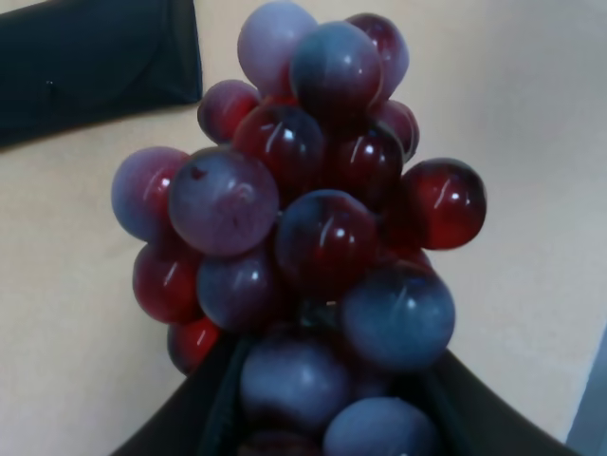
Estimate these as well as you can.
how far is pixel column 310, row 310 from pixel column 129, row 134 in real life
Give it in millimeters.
About 286 millimeters
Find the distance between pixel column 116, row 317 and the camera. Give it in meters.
About 0.354 meters
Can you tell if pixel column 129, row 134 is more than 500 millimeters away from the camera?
No
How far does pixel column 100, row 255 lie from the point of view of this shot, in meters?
About 0.356 meters
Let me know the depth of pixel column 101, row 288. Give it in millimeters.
About 355 millimeters
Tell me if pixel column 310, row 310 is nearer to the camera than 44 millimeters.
No
